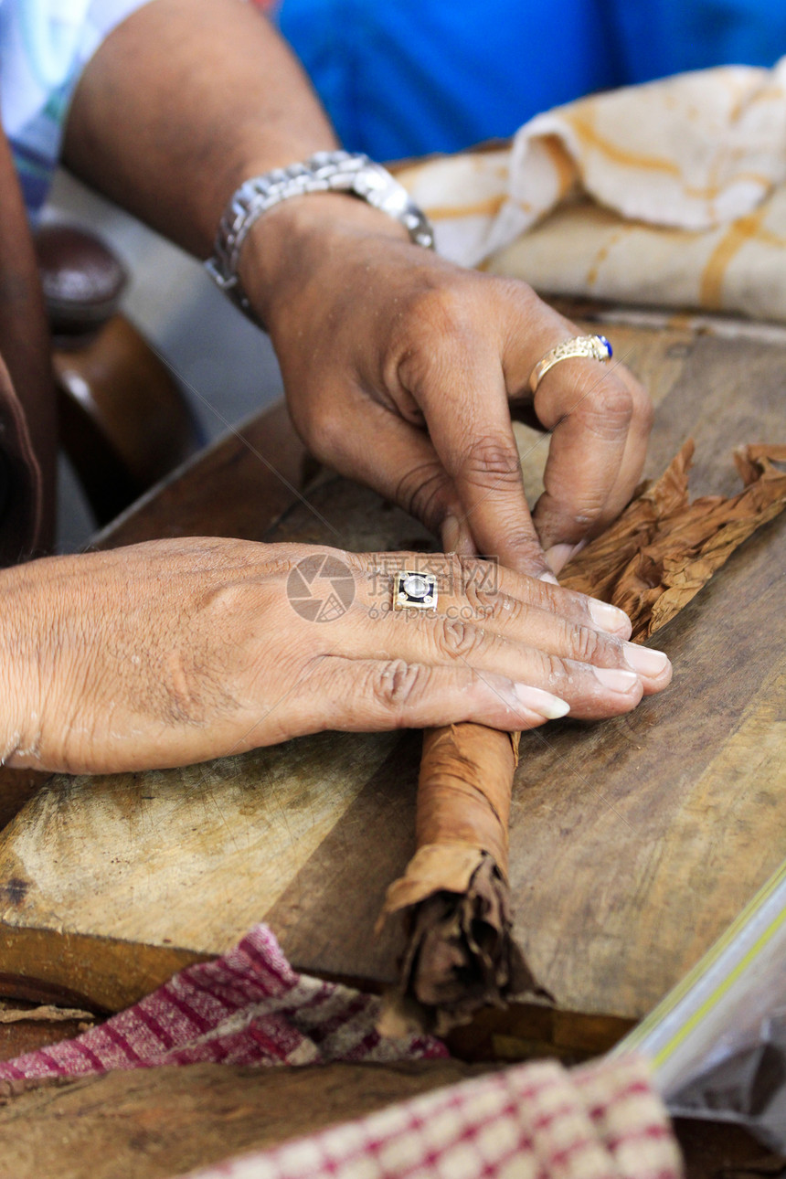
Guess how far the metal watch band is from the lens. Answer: Maybe 18.5 inches.
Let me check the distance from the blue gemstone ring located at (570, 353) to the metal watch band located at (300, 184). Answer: Best guess: 5.4 inches.
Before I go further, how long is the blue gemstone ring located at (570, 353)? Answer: It's about 1.0 inches long.
